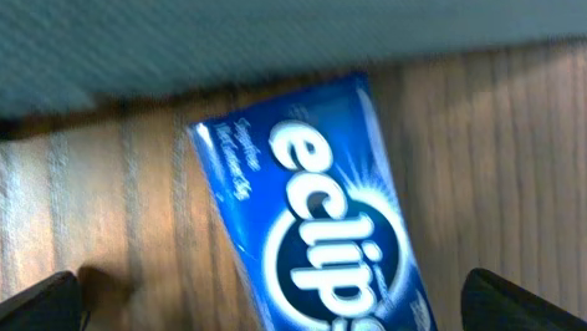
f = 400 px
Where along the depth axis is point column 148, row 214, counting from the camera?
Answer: 0.098 meters
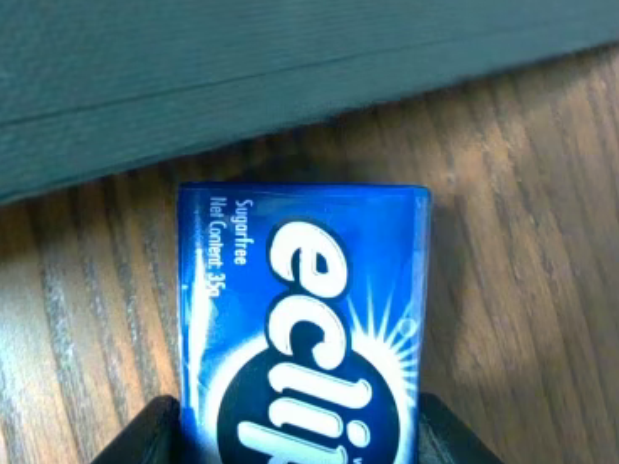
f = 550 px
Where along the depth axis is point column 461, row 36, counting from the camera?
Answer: 0.080 meters
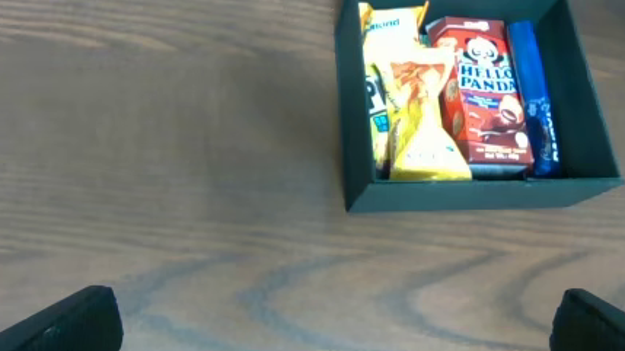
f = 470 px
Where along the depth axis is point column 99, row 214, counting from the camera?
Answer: 0.374 meters
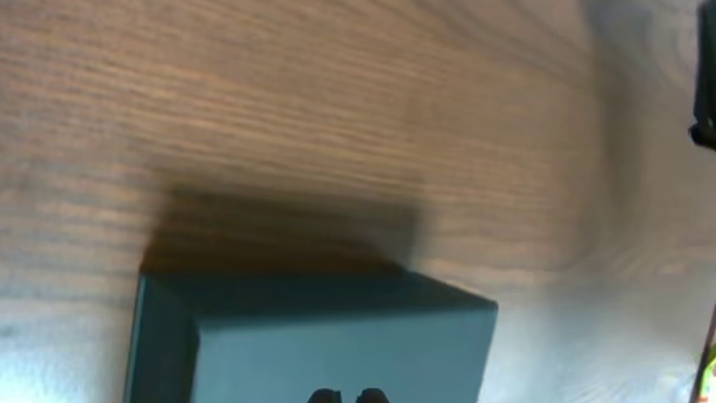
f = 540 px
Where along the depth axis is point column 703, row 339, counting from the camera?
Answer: 0.884 meters
